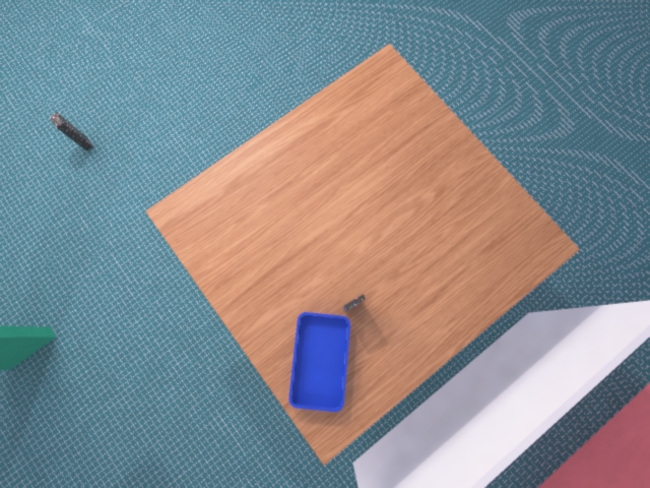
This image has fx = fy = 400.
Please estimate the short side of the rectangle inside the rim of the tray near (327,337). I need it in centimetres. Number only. 14
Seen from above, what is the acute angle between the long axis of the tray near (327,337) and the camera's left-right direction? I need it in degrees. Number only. 84
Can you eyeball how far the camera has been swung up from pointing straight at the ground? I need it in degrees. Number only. 13
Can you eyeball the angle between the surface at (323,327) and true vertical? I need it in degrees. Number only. 90
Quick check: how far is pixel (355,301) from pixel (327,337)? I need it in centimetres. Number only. 16
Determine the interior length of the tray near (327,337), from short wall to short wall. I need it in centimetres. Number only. 25
